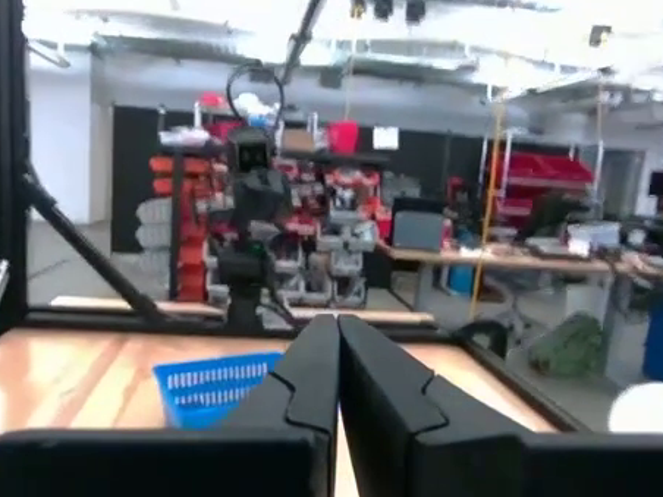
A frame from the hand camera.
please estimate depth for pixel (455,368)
0.717 meters

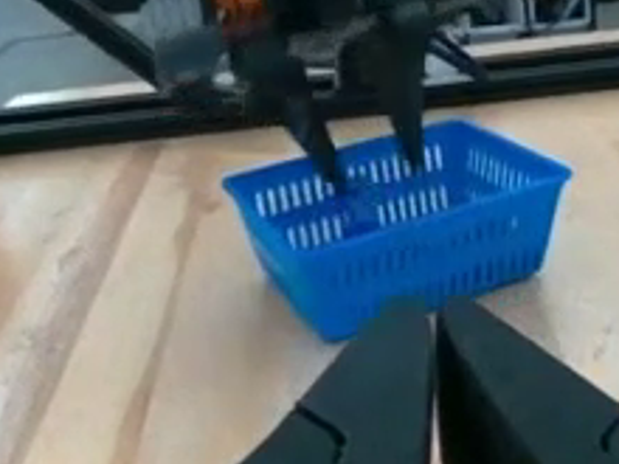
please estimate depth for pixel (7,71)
3.508 meters

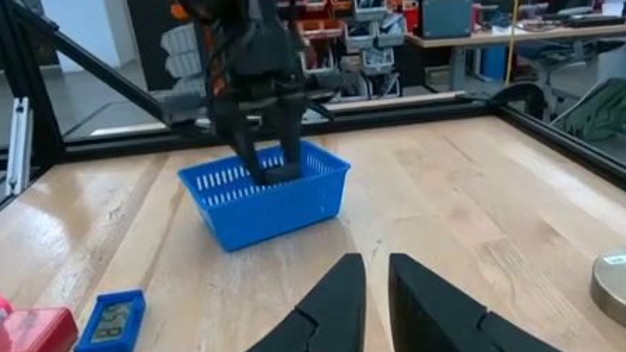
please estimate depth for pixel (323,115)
0.753 meters

